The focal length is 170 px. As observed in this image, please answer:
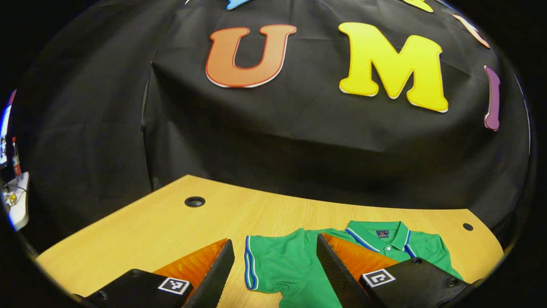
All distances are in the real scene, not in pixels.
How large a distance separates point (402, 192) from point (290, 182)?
38.8 centimetres

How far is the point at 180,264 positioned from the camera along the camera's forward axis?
6.9 centimetres

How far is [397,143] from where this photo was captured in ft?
1.215

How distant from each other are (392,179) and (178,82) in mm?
809

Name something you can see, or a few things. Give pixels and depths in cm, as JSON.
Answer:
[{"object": "worktop", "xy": [150, 230], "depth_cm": 22.3}, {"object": "green polo shirt", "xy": [305, 276], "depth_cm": 18.2}]

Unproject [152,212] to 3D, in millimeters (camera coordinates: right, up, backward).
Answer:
(-278, -153, -281)

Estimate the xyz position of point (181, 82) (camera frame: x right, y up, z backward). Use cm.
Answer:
(-32.7, 29.1, -47.1)

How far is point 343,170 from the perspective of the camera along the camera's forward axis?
0.446 metres

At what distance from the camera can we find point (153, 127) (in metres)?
0.522

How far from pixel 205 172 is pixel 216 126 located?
20.8 centimetres

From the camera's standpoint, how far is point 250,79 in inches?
17.43

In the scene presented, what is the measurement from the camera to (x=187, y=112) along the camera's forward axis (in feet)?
1.674

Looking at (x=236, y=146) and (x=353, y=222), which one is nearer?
(x=353, y=222)

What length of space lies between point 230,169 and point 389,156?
1.661ft

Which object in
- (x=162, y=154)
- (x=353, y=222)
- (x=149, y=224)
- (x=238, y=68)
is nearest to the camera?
(x=149, y=224)

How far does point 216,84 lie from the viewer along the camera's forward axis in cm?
46.4

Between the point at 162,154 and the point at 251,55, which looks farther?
the point at 162,154

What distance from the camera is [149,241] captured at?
7.66 inches
